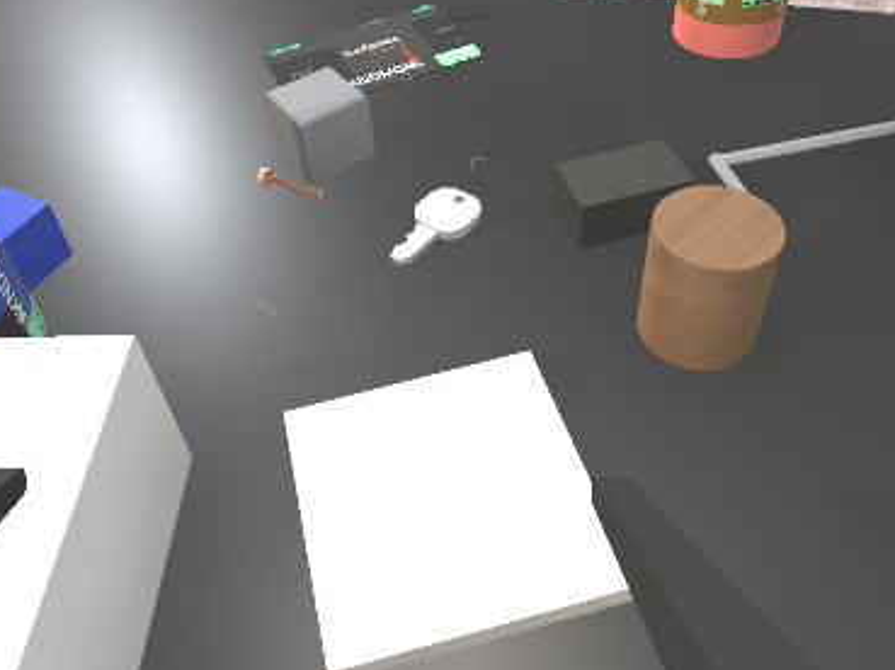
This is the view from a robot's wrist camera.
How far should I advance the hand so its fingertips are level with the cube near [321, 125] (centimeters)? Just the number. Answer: 19.6
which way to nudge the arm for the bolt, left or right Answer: left
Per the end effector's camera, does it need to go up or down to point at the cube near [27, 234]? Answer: up
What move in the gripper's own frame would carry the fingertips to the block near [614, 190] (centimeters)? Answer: right 8.2, up 2.6, forward 16.0
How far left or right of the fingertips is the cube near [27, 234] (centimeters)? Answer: left 11.1
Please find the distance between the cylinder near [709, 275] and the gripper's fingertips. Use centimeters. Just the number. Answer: 13.6
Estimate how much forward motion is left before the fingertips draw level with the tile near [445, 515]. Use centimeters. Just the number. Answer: 8.3
